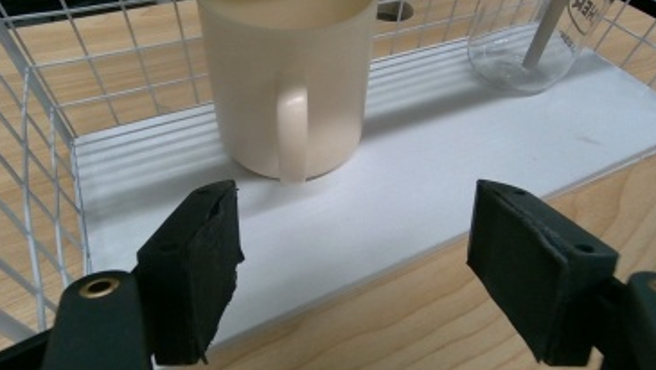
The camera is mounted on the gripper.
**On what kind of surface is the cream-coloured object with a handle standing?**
On a flat white panel

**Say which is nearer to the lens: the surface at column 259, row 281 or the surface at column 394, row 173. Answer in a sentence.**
Checking the surface at column 259, row 281 against the surface at column 394, row 173, the one with less depth is the surface at column 259, row 281.

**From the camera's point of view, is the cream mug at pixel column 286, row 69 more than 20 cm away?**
no

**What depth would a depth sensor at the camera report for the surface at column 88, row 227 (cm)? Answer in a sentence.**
The range from the camera to the surface at column 88, row 227 is 19.2 cm.

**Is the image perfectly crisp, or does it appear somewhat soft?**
The image appears somewhat soft, with limited fine detail.

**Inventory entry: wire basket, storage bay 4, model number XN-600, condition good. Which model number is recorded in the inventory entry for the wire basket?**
The recorded model number is XN-600.

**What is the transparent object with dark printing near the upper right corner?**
A clear beaker

